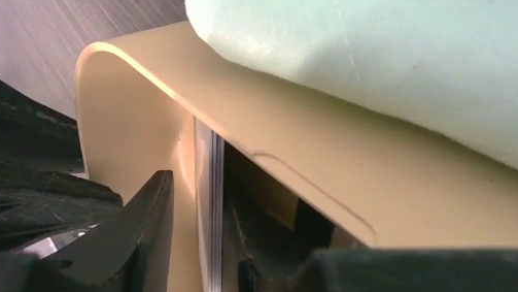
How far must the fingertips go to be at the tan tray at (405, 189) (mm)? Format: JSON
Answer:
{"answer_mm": 85}
